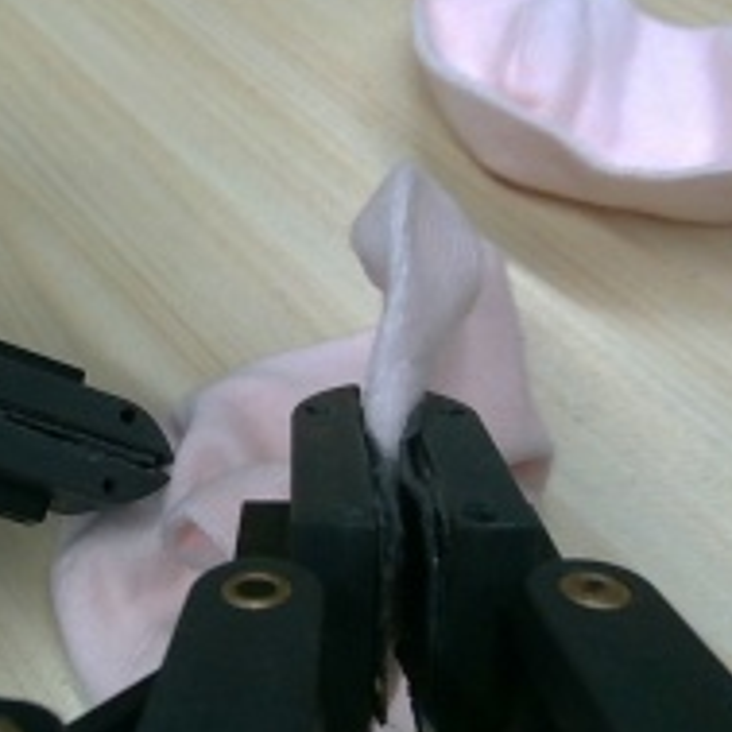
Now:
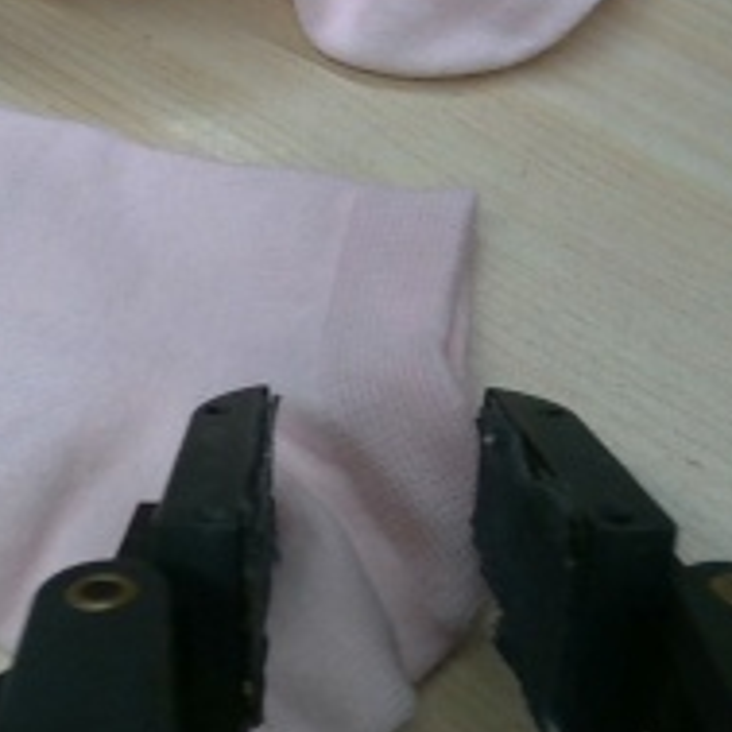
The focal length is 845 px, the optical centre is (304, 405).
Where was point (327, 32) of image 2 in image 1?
out of view
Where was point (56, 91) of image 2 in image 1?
[610, 309]
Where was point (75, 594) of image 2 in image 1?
on the gripper
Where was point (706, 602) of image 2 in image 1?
on the gripper
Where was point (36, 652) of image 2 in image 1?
on the gripper
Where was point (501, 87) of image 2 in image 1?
out of view
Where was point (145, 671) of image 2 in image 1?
on the gripper
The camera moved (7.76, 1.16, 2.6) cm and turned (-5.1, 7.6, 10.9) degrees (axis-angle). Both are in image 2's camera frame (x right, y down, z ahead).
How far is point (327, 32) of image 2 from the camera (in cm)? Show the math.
Match in image 1: out of view, so can't triangulate
Depth by eye ~ 14.3 cm
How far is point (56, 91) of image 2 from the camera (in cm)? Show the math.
Match in image 1: (610, 309)
Lens distortion: small
With the camera's turn undone = (610, 309) rotated by (5.1, -7.6, -10.9) degrees = (463, 192)
Disparity in x = 463 - 56 = 407 px
Pixels from centre = 463 - 304 = 159 px
Depth = (focal length * move right - pixels from centre * move ahead) / disparity = (845 * 7.76 - 159 * 2.6) / 407 = (6557.2 - 413.4) / 407 = 6143.8 / 407 = 15.1 cm
